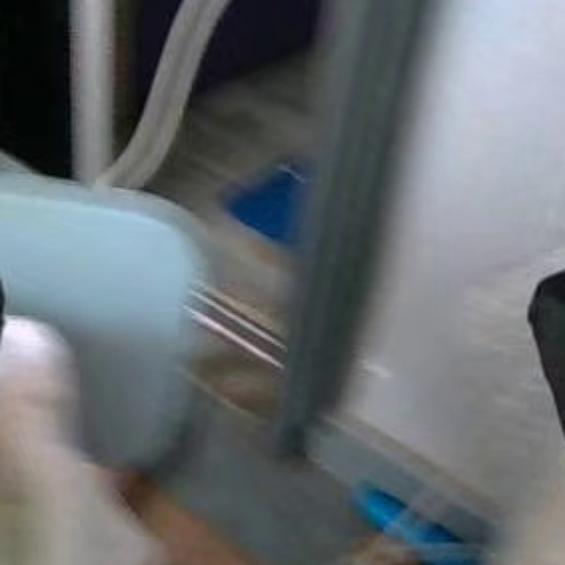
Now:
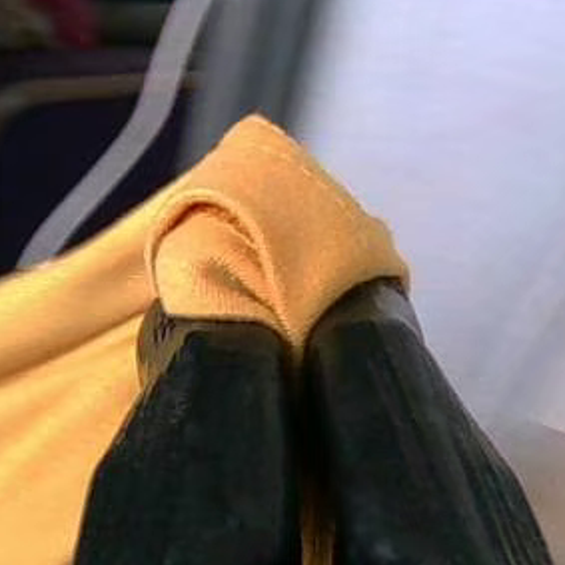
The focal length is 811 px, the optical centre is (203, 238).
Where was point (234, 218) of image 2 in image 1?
moved
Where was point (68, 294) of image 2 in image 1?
moved
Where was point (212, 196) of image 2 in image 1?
moved
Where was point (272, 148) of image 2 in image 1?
moved
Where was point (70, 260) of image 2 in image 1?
moved
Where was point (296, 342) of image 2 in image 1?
moved
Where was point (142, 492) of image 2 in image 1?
on the gripper
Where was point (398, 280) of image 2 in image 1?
on the gripper
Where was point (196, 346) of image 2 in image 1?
on the gripper
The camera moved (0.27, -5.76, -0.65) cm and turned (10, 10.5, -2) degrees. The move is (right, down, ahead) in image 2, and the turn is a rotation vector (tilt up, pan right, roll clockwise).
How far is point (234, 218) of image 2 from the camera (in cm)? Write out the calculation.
In image 1: it moved, so can't triangulate
Depth by eye ≈ 8.0 cm
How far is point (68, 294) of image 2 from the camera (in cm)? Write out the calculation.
In image 1: it moved, so can't triangulate
Depth by eye ≈ 10.4 cm
